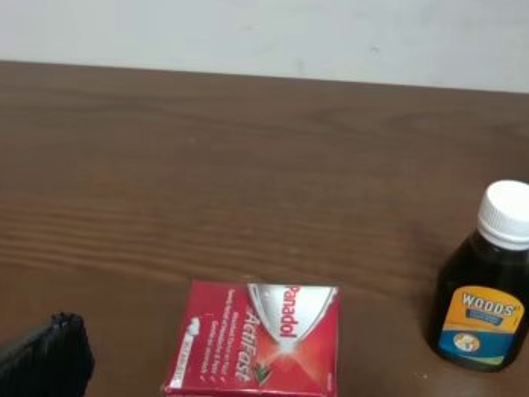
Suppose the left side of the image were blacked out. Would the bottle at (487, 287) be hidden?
No.

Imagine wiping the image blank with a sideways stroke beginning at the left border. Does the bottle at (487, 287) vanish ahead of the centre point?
No.

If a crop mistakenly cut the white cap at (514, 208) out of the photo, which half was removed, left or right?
Right.

